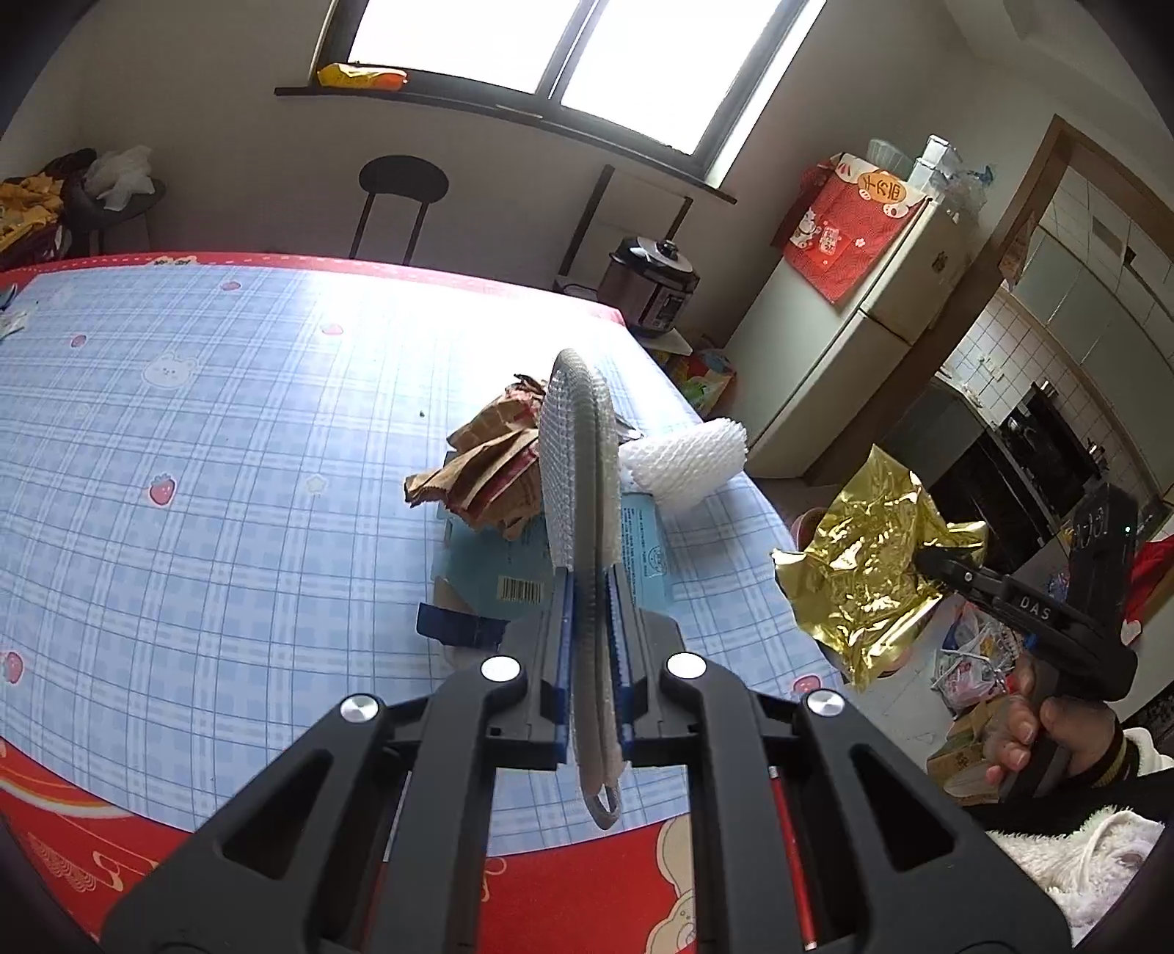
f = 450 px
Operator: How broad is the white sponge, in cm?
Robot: Just about 6.5 centimeters.
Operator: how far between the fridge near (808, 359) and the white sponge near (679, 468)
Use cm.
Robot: About 139.5 centimeters, straight-line.
